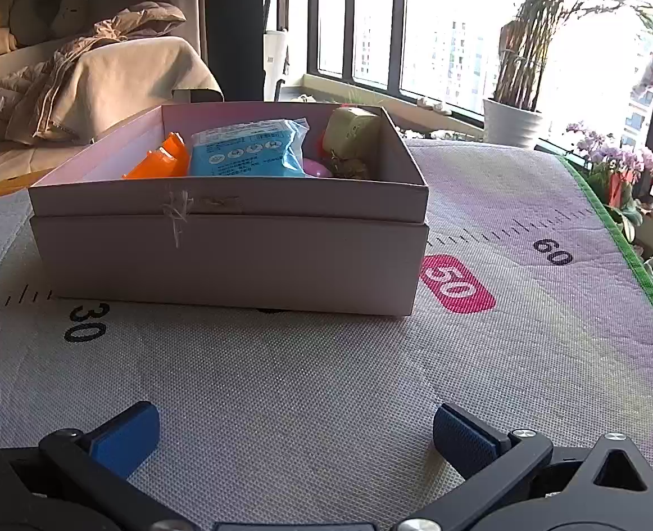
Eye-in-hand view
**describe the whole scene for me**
A pinkish open box with an orange item, a blue packet and other small things inside sits on a mat marked with numbers and tick lines. Two gripper fingers with blue pads reach in from the bottom edge. Behind the mat are a bright window, potted plants and a seat with brown fabric draped over it.

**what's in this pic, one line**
An open box holding a few small packaged items sits on a gray mat with printed numbers, with the gripper's two fingers in the foreground.

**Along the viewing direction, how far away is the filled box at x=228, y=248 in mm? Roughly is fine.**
184

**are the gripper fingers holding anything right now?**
No, there's nothing between the fingers.

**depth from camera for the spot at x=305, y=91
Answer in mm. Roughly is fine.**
3691

